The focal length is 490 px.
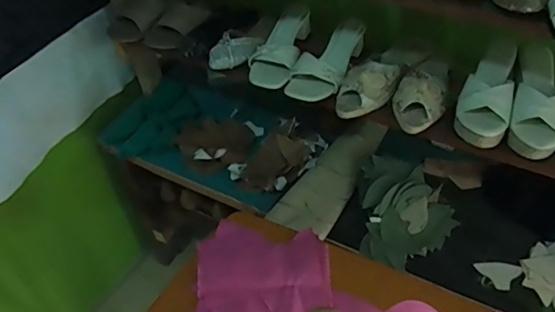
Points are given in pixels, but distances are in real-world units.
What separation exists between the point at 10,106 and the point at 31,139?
0.101 metres

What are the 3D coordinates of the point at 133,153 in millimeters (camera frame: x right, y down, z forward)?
(-361, -6, 1229)

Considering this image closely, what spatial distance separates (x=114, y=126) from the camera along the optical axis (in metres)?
1.293

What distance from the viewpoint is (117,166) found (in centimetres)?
136.3

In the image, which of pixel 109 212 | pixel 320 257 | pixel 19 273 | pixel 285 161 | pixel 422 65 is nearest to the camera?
pixel 320 257

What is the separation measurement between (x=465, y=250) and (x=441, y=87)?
1.068ft

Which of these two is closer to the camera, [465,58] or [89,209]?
[465,58]

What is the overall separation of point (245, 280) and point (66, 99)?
0.675m

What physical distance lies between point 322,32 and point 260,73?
0.820ft

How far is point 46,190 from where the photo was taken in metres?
1.195

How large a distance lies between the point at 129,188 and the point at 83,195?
0.143 m

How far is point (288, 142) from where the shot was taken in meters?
1.117

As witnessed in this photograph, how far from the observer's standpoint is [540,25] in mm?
641

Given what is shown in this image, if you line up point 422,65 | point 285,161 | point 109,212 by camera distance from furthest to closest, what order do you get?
point 109,212 > point 285,161 > point 422,65

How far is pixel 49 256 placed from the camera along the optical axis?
1295 millimetres

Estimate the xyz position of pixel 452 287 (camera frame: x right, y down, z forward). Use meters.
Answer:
(0.321, 0.241, 0.902)

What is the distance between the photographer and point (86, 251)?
139.3 cm

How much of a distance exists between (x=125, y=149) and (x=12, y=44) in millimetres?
347

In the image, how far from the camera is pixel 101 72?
1.234 meters

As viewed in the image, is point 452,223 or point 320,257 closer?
point 320,257

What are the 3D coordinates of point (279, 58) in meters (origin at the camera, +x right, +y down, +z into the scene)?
(0.005, -0.189, 0.952)

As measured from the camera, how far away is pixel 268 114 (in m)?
1.237
